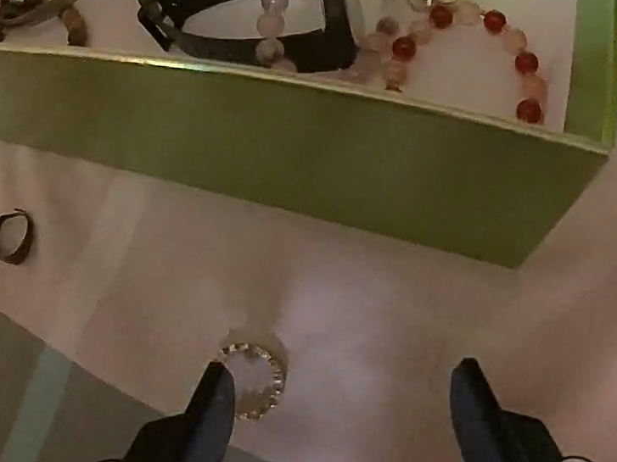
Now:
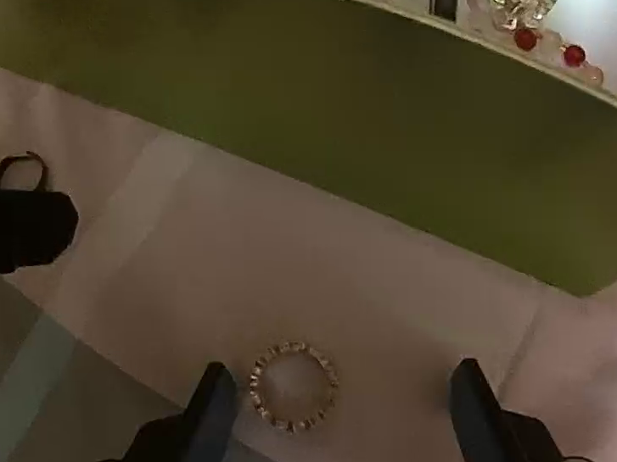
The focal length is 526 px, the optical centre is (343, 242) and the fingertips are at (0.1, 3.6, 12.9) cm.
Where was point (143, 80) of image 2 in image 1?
[96, 138]
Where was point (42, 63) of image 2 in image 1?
[15, 131]
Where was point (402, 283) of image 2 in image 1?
[336, 278]
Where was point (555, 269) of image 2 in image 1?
[480, 246]
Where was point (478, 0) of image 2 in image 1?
out of view
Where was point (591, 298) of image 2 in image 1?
[521, 268]
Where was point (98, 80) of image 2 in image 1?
[55, 142]
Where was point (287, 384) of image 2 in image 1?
[242, 380]
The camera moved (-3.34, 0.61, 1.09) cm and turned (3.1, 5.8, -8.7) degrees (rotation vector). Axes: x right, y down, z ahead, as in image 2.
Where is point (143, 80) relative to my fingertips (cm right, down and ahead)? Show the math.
Match in image 1: (96, 138)
Lens distortion: too large to triangulate
Estimated depth ≈ 12.4 cm
Right of the camera ≈ -5.2 cm
Down from the camera ≈ -4.2 cm
From the fingertips = (right, down, depth) − fingertips = (-5.2, -4.2, 12.4) − (0.1, 3.6, 12.9) = (-5.3, -7.8, -0.5) cm
Between the fingers? no
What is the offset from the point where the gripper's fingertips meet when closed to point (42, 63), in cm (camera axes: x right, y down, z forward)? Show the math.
Match in image 1: (15, 131)
Lens distortion: too large to triangulate
Estimated depth ≈ 13.7 cm
Right of the camera ≈ -9.4 cm
Down from the camera ≈ -5.6 cm
From the fingertips = (right, down, depth) − fingertips = (-9.4, -5.6, 13.7) − (0.1, 3.6, 12.9) = (-9.5, -9.2, 0.8) cm
Between the fingers? no
